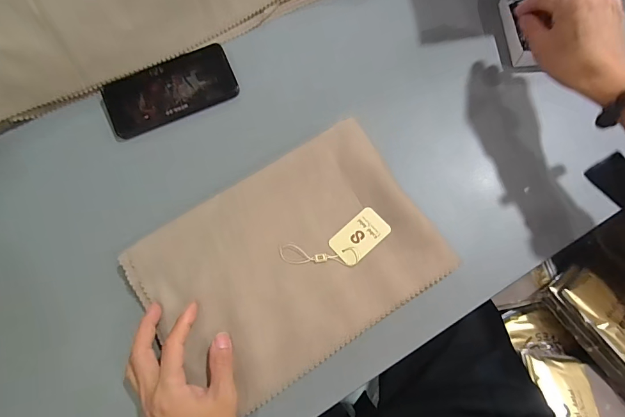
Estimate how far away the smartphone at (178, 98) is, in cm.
46.3
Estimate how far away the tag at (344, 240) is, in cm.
39.9
